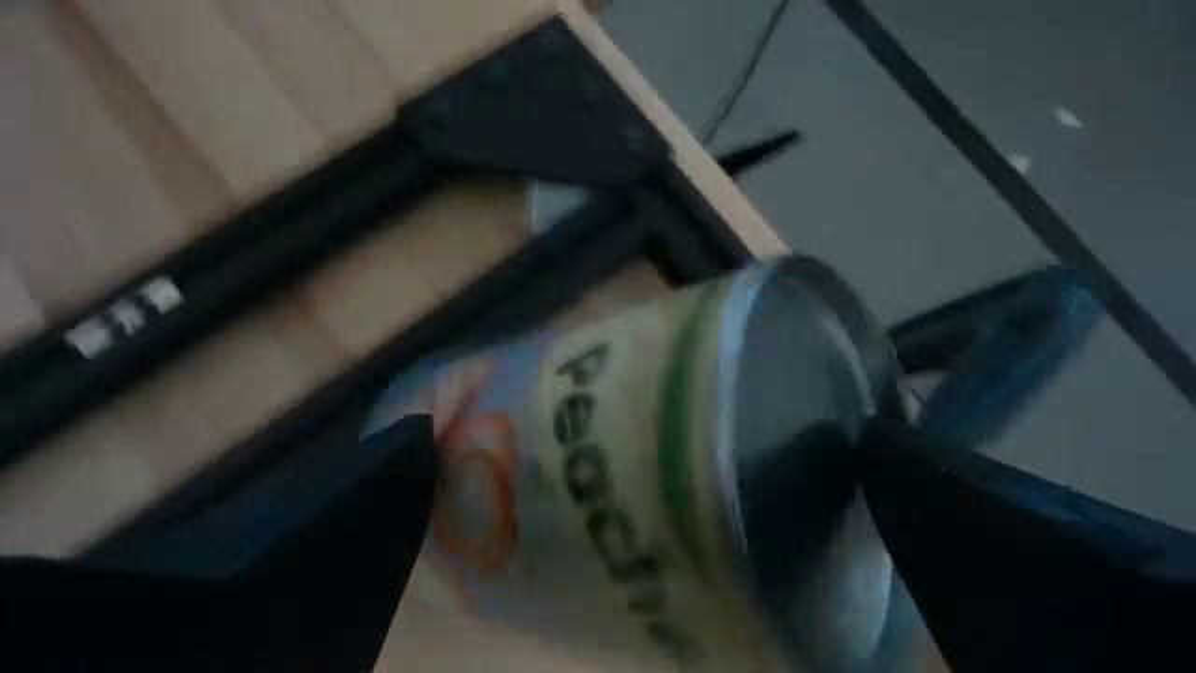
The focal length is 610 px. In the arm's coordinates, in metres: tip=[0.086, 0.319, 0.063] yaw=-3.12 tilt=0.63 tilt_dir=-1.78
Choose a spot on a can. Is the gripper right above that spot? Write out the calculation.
Can: at (675, 466)
Spot straight below the gripper: (658, 447)
Error right in the picture ≈ -0.004 m
Error up in the picture ≈ -0.005 m
Picture right, in the arm's axes = (cos(yaw), sin(yaw)) = (cos(-3.12), sin(-3.12)) = (-1.000, -0.022)
Picture up, in the arm's axes = (-sin(yaw), cos(yaw)) = (0.022, -1.000)
Move = error right × picture right + error up × picture up = -0.004 × (-1.000, -0.022) + (-0.005) × (0.022, -1.000) = (0.004, 0.005) m
New position = tip + move = (0.086, 0.319) + (0.004, 0.005) = (0.090, 0.324) m
Length of the move = √(0.004² + 0.005²) = 0.006 m
Lined up (within 0.02 m)? 0.006 < 0.02, so yes
